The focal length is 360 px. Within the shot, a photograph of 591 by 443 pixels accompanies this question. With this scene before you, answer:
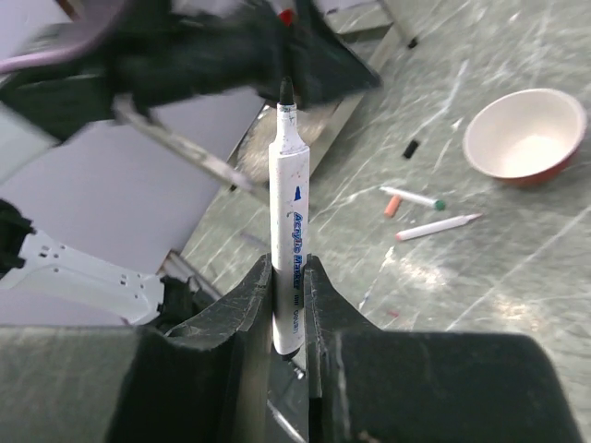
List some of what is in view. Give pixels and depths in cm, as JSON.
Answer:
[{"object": "green-ended pen", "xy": [411, 196], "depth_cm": 51.6}, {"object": "white pen", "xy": [287, 212], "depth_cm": 11.8}, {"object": "red-tipped pen", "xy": [436, 226], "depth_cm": 47.4}, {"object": "orange-red cap", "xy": [392, 206], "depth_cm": 52.8}]

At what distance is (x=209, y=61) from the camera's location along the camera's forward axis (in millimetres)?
272

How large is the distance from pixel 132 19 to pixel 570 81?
19.72 inches

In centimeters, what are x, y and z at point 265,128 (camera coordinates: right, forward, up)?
(-8.1, 78.7, 19.7)

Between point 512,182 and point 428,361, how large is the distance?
0.43 meters

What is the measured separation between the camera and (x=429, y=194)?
1.665 ft

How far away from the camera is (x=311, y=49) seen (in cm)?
27.7

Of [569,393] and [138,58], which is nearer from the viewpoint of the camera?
[138,58]

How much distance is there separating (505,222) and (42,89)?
46.8 cm

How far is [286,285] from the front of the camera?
0.432 ft

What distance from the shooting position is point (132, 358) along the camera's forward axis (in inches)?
1.30

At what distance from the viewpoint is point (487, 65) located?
541 millimetres

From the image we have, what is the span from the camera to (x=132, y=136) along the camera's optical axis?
756mm

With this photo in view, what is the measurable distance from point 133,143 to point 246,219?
0.947 ft

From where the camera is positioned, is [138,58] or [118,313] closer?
[138,58]

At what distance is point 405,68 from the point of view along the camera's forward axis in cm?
64.8

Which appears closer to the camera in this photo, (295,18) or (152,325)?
(295,18)

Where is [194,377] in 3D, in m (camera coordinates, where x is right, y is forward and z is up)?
(-0.015, 0.049, -0.021)
